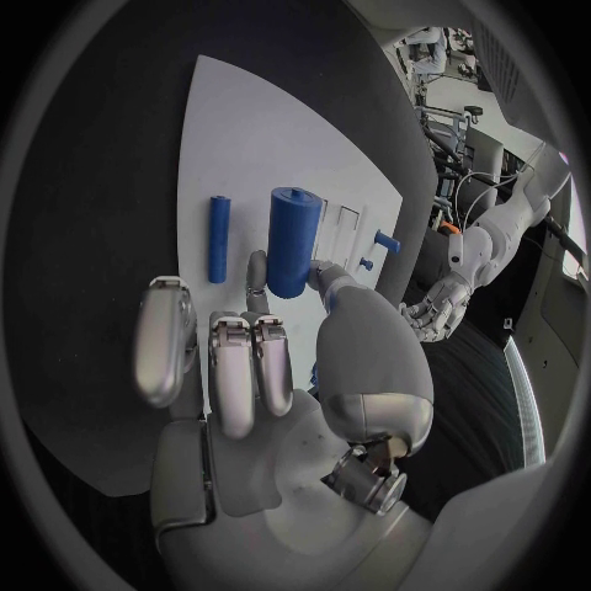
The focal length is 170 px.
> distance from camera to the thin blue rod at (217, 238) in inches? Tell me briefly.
Approximately 4.2 in.
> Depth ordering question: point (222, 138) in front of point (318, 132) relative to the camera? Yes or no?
yes
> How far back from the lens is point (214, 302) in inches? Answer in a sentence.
That's 5.4 in.
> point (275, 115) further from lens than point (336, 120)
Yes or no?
no
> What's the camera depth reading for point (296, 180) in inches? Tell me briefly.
Maybe 5.5 in.
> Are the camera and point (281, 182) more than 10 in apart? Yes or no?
no
